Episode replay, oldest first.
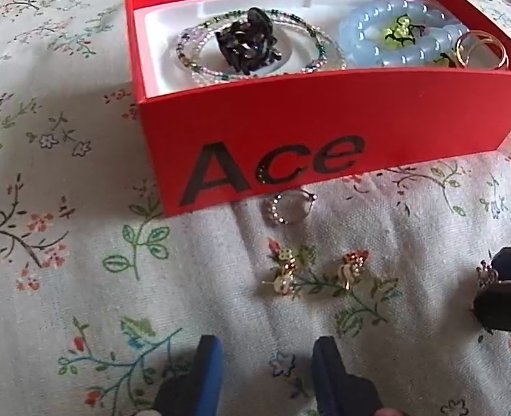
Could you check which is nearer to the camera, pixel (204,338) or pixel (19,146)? pixel (204,338)
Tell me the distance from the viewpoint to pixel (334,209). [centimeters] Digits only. 14.5
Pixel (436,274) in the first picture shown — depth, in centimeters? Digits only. 12.8
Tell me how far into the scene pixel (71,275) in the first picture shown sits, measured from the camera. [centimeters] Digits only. 12.4
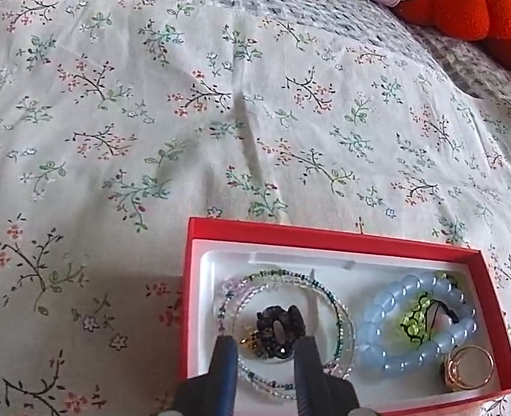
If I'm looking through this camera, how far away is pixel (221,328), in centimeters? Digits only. 15.9
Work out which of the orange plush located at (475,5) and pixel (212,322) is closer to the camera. pixel (212,322)
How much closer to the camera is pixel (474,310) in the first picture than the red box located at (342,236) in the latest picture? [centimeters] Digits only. 6.5
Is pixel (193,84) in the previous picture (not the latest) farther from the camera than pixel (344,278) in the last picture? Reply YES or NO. NO.
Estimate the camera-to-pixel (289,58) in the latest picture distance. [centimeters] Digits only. 37.1
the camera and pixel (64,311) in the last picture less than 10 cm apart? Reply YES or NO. NO.
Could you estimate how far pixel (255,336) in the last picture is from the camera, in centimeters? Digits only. 15.9
